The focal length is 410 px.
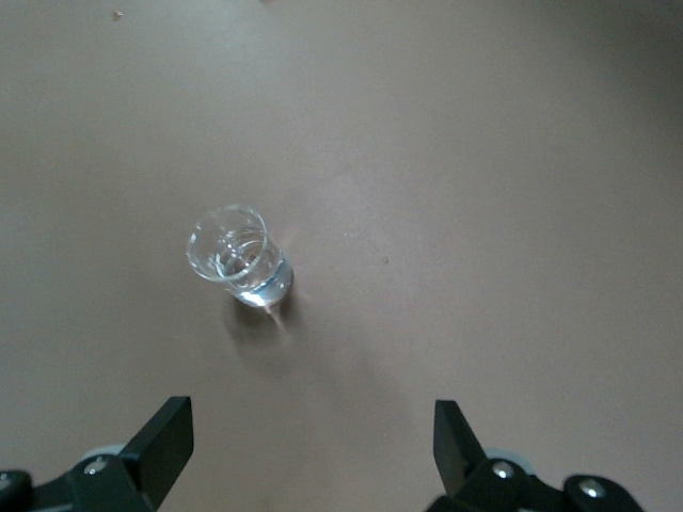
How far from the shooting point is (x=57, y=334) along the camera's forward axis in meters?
0.295

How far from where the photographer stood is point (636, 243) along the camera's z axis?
25.3 centimetres

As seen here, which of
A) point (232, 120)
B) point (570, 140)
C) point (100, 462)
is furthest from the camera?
point (232, 120)

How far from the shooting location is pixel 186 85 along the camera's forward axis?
0.375m

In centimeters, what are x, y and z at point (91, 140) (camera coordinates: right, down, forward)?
(-22.7, -10.6, 36.7)

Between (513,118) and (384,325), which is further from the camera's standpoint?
(513,118)

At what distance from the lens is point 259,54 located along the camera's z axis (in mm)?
374

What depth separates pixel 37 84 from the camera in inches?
16.20

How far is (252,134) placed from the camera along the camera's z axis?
33.8cm

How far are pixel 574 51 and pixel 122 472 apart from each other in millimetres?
386

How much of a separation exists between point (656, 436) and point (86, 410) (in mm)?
337

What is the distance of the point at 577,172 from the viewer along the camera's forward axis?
27.8 centimetres

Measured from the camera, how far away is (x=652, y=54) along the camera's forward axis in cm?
30.7

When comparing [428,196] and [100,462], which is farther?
[428,196]

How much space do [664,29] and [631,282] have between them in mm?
214

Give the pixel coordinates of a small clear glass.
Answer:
(236, 254)

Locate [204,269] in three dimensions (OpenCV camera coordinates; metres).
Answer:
(-0.098, 0.008, 0.290)
